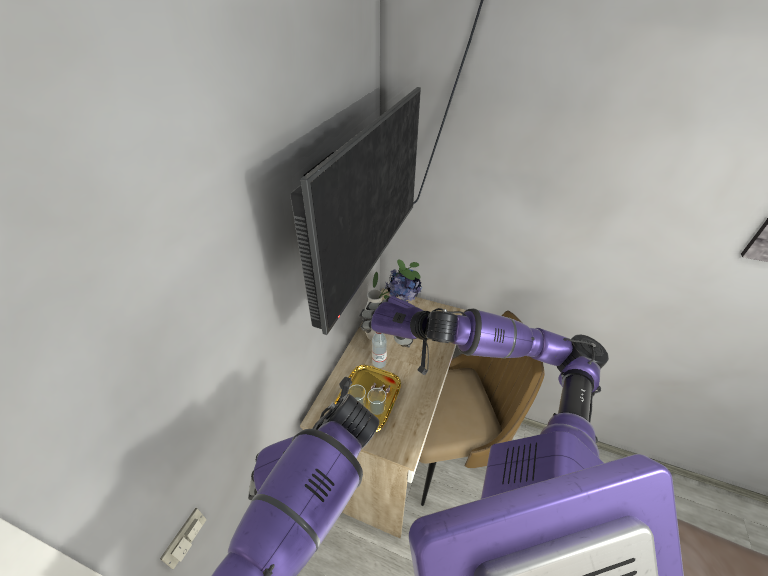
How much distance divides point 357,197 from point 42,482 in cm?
80.3

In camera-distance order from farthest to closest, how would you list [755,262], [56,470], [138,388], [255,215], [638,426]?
[638,426] → [755,262] → [255,215] → [138,388] → [56,470]

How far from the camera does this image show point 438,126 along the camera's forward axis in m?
1.432

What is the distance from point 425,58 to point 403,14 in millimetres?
146

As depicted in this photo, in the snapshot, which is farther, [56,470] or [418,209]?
[418,209]

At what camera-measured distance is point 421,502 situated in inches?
76.39

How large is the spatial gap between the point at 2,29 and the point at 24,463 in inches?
22.39

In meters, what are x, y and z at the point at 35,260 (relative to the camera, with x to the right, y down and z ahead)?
(-0.463, -0.037, 0.512)

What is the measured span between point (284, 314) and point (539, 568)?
91.6cm

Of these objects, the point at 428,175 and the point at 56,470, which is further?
the point at 428,175

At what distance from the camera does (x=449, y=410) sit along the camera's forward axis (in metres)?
1.770

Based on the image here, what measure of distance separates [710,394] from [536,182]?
1272 millimetres

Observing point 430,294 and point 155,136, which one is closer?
point 155,136

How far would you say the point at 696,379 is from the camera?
5.556 ft

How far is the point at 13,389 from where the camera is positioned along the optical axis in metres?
0.525

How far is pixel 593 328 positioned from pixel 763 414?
2.642 ft

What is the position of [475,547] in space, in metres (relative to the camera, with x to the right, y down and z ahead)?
(0.102, 0.289, 0.429)

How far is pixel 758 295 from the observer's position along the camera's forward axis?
1385 mm

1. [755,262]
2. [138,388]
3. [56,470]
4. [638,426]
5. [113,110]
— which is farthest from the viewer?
[638,426]

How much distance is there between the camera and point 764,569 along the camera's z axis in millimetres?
1304

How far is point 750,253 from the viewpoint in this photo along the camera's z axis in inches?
50.82

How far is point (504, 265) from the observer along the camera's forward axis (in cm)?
169.6

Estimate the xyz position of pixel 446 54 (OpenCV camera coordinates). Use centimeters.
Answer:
(20.8, -77.5, 127.9)
